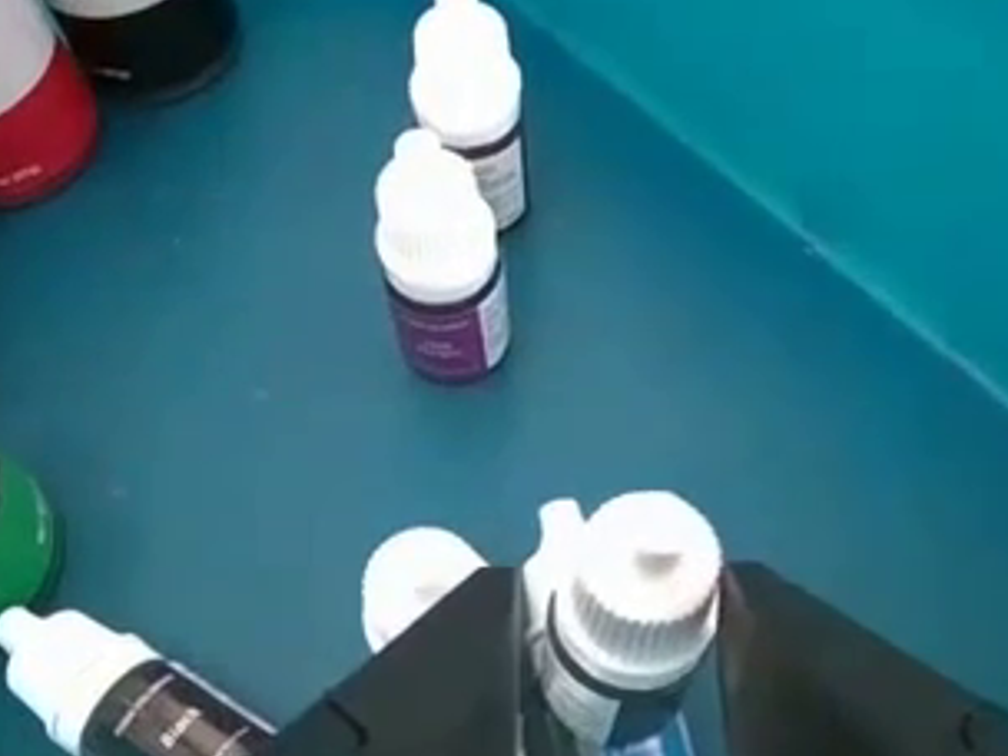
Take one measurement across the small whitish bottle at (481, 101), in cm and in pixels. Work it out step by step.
Actual span ≈ 1.7 cm
Edge pixels: (413, 105), (519, 100)
Span in the image = √((519 − 413)² + (105 − 100)²) = 106 px
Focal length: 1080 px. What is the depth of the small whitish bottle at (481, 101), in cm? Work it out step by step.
Depth = focal length × actual span ÷ span in the image = 1080 × 1.7 ÷ 106 = 17.3 cm
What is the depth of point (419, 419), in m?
0.183
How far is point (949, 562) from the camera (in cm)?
16.6
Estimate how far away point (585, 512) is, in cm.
17.3
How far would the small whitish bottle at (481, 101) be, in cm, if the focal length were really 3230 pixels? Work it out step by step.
Depth = focal length × actual span ÷ span in the image = 3230 × 1.7 ÷ 106 = 51.8 cm
